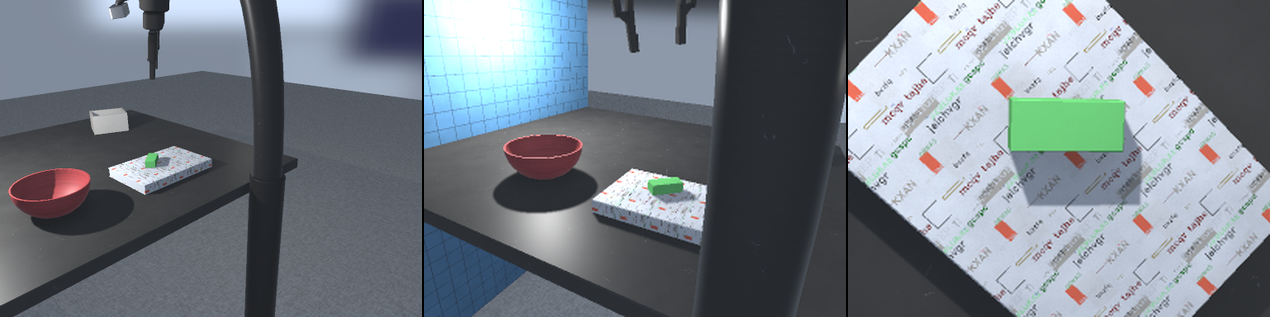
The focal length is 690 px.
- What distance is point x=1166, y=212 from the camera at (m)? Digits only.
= 0.386
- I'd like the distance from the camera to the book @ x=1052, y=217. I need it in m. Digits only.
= 0.376
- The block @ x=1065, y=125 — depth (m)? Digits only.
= 0.350
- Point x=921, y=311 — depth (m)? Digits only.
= 0.397
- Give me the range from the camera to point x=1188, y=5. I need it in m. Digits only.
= 0.396
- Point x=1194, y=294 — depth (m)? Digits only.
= 0.396
